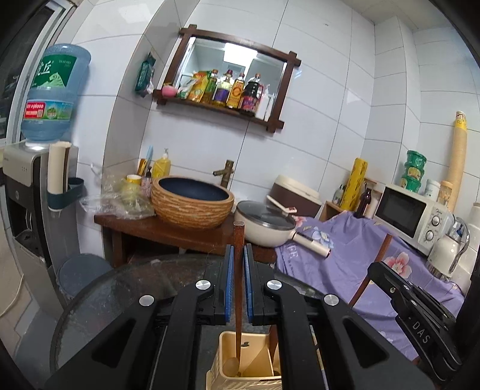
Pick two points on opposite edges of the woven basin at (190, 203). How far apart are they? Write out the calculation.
Actual span: about 33.6 cm
Edges: (151, 194), (229, 212)
Apparent span = sqrt((229 - 151)^2 + (212 - 194)^2) = 80 px
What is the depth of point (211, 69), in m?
0.879
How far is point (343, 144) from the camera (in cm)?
112.5
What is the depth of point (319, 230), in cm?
80.2
